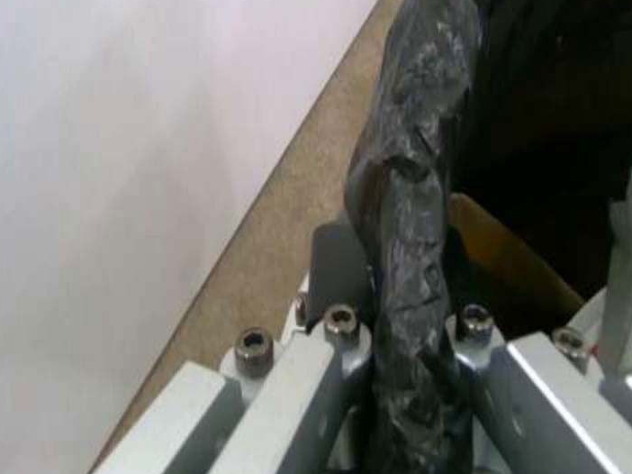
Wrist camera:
**Question:** How far is the point at 44,350 from me, looking through this camera?
**Answer:** 381 mm or so.

**Question:** How far is the point at 181,250 from me, looking through this camera?
**Answer:** 509 mm or so.

**Question:** How far is the point at 30,427 from me, looking through this camera?
**Answer:** 395 mm or so.

**Question:** How far is the point at 111,29 from me, looking through this camera?
**Answer:** 338 mm or so.

